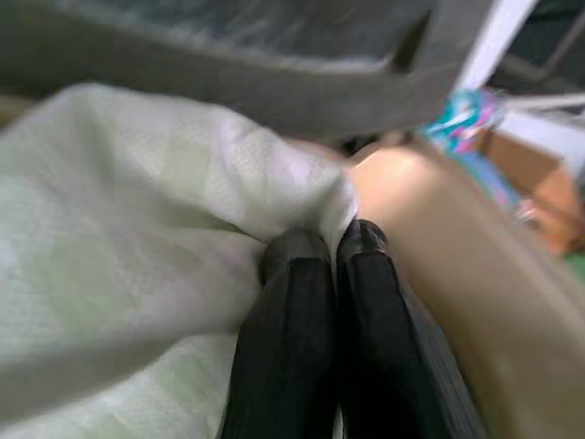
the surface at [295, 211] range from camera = 90 mm
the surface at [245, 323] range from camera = 66 mm
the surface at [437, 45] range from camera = 284 mm
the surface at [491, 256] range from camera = 297 mm
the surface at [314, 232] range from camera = 86 mm
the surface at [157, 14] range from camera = 201 mm
